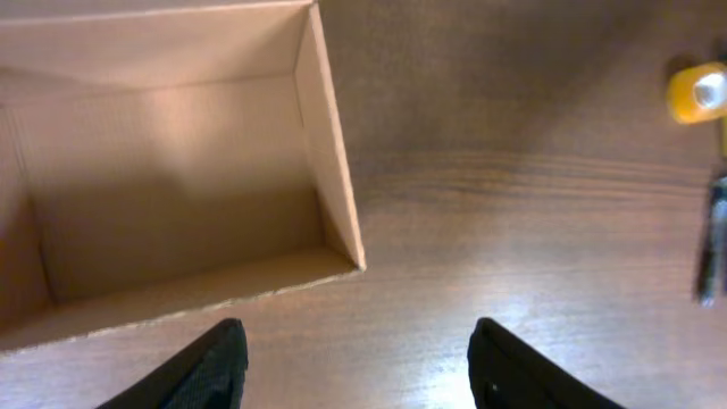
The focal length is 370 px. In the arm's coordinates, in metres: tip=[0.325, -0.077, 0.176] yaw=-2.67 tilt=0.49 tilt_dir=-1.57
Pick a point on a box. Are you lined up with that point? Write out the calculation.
Box: pixel (177, 209)
Spot straight below the gripper: (309, 254)
Gap right in the picture: about -0.087 m
Gap up in the picture: about 0.027 m
Picture right, in the arm's axes = (cos(yaw), sin(yaw)) = (cos(-2.67), sin(-2.67)) = (-0.891, -0.454)
Picture up, in the arm's axes = (-sin(yaw), cos(yaw)) = (0.454, -0.891)
Move = gap right * picture right + gap up * picture up = -0.087 * (-0.891, -0.454) + 0.027 * (0.454, -0.891) = (0.090, 0.015) m
New position = tip + move = (0.325, -0.077) + (0.090, 0.015) = (0.415, -0.062) m
Distance to move = sqrt(0.090^2 + 0.015^2) = 0.091 m
Lined up (within 0.02 m)? 0.091 >= 0.02, so no
